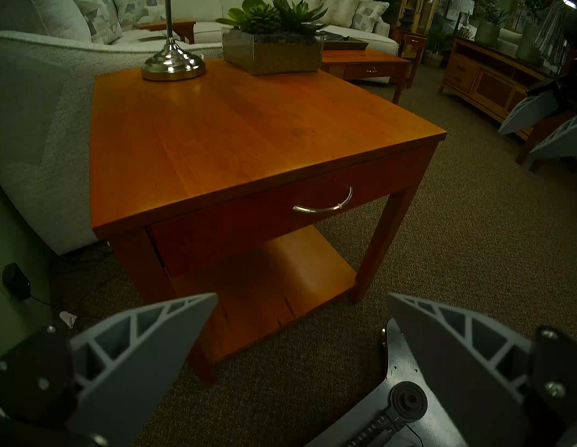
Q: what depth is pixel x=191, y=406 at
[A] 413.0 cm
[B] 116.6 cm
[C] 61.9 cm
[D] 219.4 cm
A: [C] 61.9 cm
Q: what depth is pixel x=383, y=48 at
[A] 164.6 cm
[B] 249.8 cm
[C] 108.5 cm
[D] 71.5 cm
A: [B] 249.8 cm
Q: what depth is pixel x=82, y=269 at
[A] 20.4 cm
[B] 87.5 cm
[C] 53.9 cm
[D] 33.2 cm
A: [B] 87.5 cm
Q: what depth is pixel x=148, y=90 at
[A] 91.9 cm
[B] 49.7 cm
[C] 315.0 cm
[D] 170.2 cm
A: [B] 49.7 cm
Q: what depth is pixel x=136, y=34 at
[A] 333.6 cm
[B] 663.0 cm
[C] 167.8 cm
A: [C] 167.8 cm
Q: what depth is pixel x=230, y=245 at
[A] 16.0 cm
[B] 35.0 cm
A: [B] 35.0 cm
